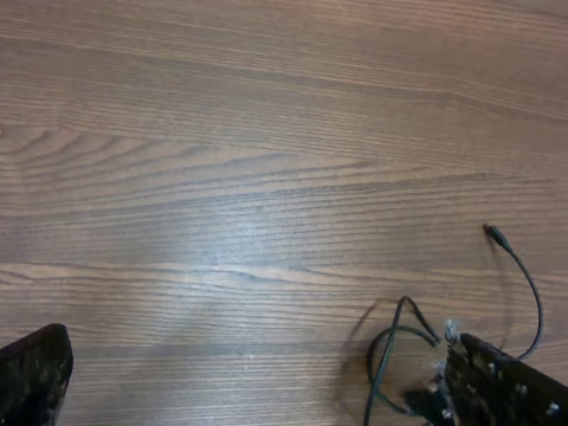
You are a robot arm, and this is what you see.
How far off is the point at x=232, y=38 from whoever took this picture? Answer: Roughly 42.1 cm
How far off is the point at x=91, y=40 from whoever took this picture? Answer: Roughly 37.3 cm
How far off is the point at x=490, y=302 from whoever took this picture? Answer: Roughly 45.1 cm
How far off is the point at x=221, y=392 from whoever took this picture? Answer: Roughly 34.6 cm
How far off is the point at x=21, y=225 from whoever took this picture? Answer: Roughly 32.3 cm
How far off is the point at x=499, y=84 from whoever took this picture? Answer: Roughly 52.4 cm
